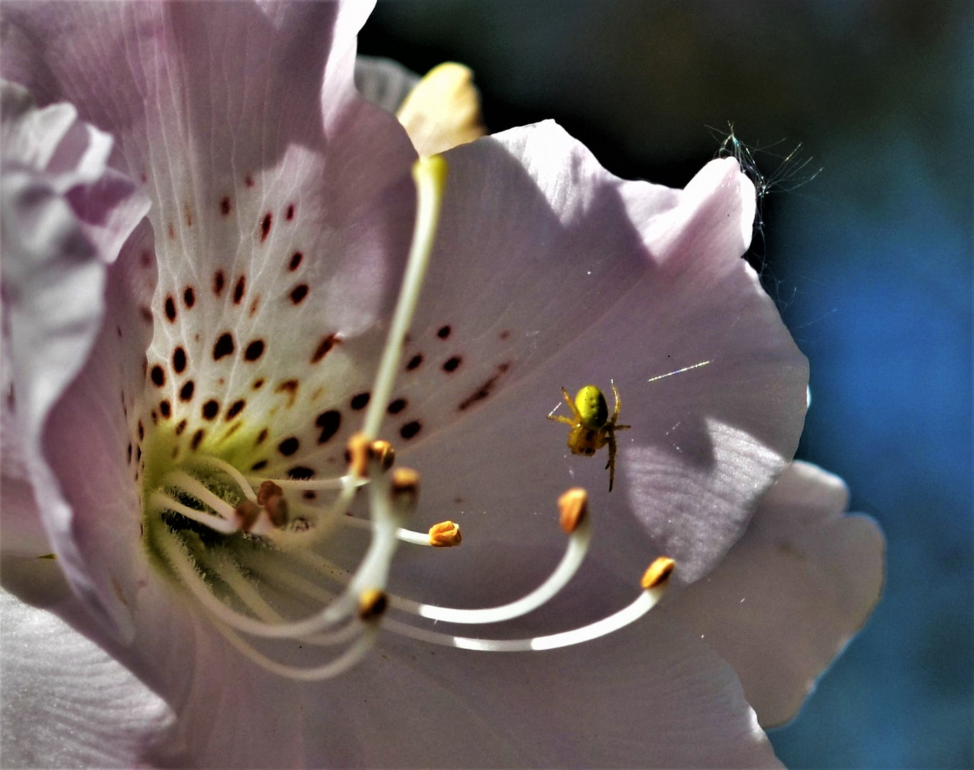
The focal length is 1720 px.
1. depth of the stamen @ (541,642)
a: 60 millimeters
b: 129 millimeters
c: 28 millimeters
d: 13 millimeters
b
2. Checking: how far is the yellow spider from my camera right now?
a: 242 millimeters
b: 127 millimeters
b
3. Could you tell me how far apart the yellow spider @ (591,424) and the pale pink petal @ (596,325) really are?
9 millimeters
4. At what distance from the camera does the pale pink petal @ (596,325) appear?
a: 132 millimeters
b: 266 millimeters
a
